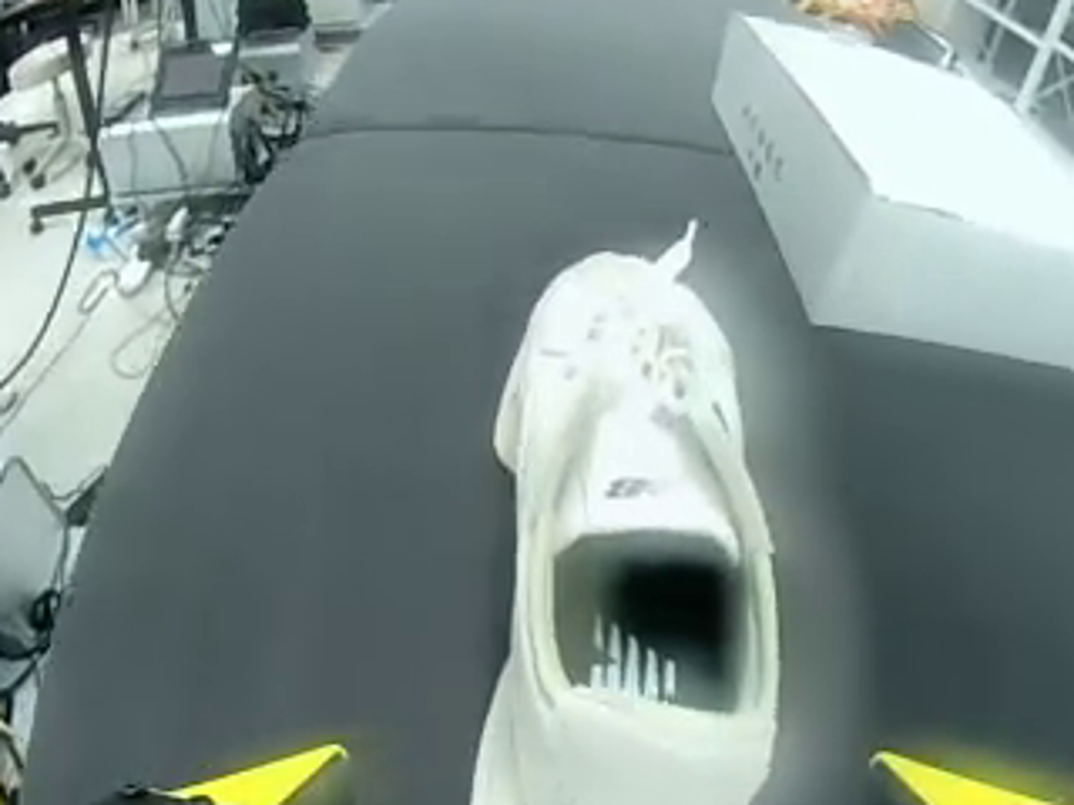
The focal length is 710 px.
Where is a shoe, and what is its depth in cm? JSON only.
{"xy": [629, 726], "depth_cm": 15.0}
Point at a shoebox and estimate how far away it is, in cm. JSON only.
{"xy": [928, 216], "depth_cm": 35.3}
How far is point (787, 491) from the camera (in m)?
0.338
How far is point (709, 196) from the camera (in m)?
0.502
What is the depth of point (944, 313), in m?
0.414
